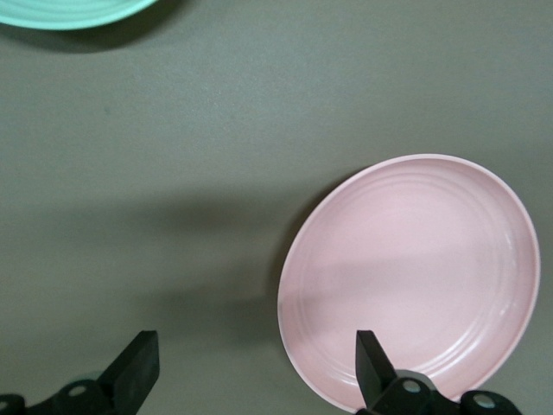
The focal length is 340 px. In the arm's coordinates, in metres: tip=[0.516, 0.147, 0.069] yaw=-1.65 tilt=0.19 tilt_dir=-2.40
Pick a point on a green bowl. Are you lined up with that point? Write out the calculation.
Green bowl: pixel (50, 15)
Where the gripper would land: (249, 276)
Error right in the picture ≈ -0.101 m
Error up in the picture ≈ 0.163 m
Picture right, in the arm's axes = (cos(yaw), sin(yaw)) = (cos(-1.65), sin(-1.65)) = (-0.079, -0.997)
Picture up, in the arm's axes = (-sin(yaw), cos(yaw)) = (0.997, -0.079)
Move = error right × picture right + error up × picture up = -0.101 × (-0.079, -0.997) + 0.163 × (0.997, -0.079) = (0.170, 0.088) m
New position = tip + move = (0.516, 0.147) + (0.170, 0.088) = (0.686, 0.235) m
Distance to move = √(0.170² + 0.088²) = 0.191 m
Lined up (within 0.02 m)? 0.191 ≥ 0.02, so no
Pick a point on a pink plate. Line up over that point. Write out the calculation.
Pink plate: pixel (417, 254)
Where the gripper would land: (249, 276)
Error right in the picture ≈ 0.127 m
Error up in the picture ≈ 0.008 m
Picture right, in the arm's axes = (cos(yaw), sin(yaw)) = (cos(-1.65), sin(-1.65)) = (-0.079, -0.997)
Picture up, in the arm's axes = (-sin(yaw), cos(yaw)) = (0.997, -0.079)
Move = error right × picture right + error up × picture up = 0.127 × (-0.079, -0.997) + 0.008 × (0.997, -0.079) = (-0.002, -0.127) m
New position = tip + move = (0.516, 0.147) + (-0.002, -0.127) = (0.514, 0.020) m
Distance to move = √((-0.002)² + (-0.127)²) = 0.127 m
Already lined up (within 0.02 m)? 0.127 ≥ 0.02, so no
